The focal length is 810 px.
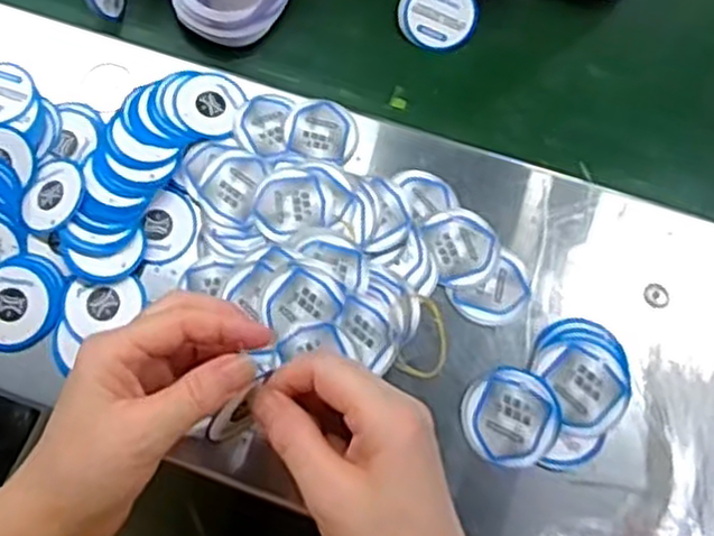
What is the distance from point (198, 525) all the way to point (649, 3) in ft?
1.583

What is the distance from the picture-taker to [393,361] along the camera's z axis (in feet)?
1.568

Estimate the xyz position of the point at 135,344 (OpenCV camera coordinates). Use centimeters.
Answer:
(-10.2, 3.4, 36.5)

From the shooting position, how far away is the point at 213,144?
19.57 inches

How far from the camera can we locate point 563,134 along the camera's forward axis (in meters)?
0.576

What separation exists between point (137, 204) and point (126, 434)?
0.172m

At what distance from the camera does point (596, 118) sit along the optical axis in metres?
0.582

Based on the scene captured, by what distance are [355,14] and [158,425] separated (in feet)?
1.134

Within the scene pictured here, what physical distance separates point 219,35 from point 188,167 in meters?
0.101

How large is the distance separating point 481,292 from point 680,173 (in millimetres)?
185

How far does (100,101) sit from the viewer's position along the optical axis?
493 millimetres

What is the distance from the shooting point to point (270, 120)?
508 mm

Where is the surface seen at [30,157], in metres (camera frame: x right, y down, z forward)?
(-0.203, -0.068, 0.473)

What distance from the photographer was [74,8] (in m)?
0.535

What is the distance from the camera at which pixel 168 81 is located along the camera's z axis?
1.645ft

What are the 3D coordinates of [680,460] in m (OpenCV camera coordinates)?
(0.161, 0.095, 0.483)

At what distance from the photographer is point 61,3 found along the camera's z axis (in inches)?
21.11

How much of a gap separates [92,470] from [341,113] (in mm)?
275
